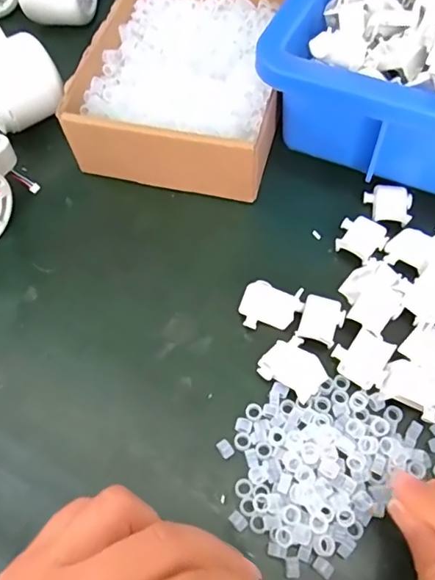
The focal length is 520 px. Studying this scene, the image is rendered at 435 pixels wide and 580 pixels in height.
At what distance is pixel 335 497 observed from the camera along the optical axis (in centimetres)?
24.6

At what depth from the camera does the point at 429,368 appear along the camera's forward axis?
0.909 feet

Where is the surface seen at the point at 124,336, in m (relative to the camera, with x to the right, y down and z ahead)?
(-0.054, 0.027, 0.302)

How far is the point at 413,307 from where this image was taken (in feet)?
0.965

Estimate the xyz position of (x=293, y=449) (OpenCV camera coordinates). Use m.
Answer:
(0.037, 0.079, 0.258)

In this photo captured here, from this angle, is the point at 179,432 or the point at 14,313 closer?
the point at 179,432

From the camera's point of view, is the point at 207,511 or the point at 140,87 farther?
the point at 140,87

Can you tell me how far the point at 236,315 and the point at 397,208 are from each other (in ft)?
0.416

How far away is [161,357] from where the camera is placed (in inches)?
11.63

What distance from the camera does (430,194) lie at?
1.112 feet

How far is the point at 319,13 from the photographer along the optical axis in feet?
1.029

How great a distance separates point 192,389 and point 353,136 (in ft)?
0.596

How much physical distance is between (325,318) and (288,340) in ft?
0.084

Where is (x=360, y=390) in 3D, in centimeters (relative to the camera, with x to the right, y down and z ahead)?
(7.7, 5.4, 28.0)

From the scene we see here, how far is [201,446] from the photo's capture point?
10.62 inches

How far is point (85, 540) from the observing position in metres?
0.188

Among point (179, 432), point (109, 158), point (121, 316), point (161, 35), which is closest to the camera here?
point (179, 432)

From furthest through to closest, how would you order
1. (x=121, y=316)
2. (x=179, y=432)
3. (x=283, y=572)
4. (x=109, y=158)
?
(x=109, y=158) → (x=121, y=316) → (x=179, y=432) → (x=283, y=572)

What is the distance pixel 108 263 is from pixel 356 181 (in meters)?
0.175

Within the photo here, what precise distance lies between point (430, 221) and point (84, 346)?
23.2 cm

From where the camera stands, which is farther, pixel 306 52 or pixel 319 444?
pixel 306 52

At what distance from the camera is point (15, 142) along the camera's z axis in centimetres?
38.7

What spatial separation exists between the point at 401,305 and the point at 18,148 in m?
0.295
